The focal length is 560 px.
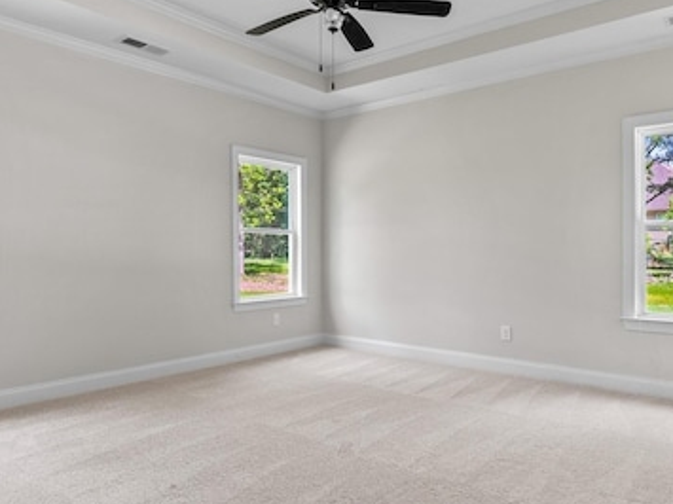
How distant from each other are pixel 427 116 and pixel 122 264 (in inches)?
122

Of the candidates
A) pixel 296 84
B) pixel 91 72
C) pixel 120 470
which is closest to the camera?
pixel 120 470

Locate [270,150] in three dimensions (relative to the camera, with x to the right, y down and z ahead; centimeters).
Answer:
(-68, -104, 571)

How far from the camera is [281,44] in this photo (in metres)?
4.83

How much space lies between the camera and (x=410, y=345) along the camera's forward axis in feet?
18.2

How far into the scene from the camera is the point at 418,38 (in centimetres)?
463

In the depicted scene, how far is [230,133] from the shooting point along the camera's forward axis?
5.34 m

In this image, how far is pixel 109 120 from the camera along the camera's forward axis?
4431 millimetres

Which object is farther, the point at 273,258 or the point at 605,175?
the point at 273,258

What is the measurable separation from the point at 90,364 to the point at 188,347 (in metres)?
0.88

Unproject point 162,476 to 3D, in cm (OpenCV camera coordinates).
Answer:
(-84, 109, 275)

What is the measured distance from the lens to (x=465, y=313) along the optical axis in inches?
203

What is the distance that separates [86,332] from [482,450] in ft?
9.93

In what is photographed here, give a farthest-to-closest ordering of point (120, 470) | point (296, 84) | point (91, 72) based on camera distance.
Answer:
1. point (296, 84)
2. point (91, 72)
3. point (120, 470)

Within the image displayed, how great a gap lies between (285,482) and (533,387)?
2.50m

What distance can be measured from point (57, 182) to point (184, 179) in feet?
3.62

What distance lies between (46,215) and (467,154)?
353 cm

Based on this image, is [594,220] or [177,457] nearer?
[177,457]

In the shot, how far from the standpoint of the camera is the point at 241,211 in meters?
5.56

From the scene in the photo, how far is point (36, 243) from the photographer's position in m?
4.04

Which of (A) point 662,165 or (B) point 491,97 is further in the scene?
(B) point 491,97

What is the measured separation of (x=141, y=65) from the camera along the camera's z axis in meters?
4.60

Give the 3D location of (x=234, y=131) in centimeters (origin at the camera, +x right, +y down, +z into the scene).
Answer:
(-98, -116, 537)
